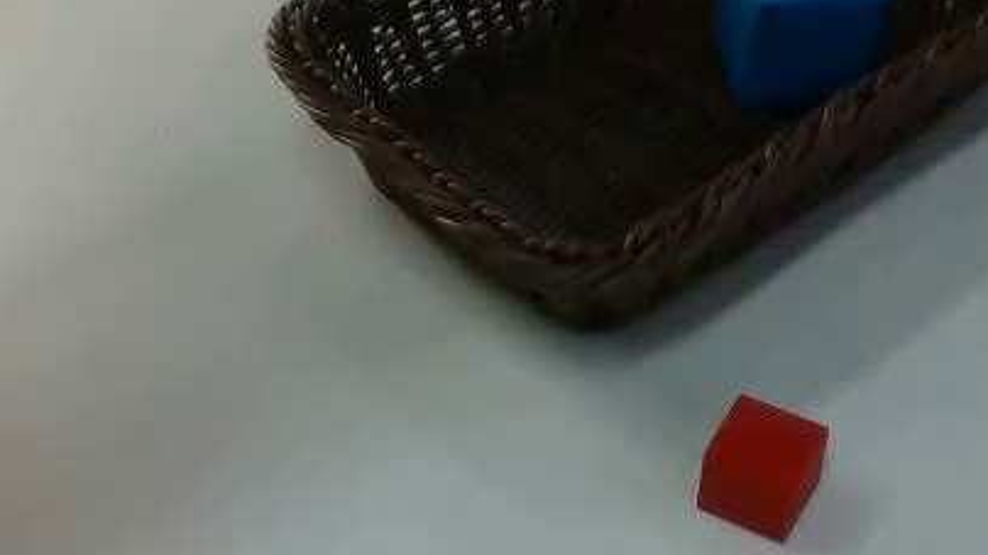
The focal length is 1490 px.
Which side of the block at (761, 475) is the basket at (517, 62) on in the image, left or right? Left
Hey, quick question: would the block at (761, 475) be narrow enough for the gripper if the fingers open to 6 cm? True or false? True
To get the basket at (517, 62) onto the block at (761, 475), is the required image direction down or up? Down
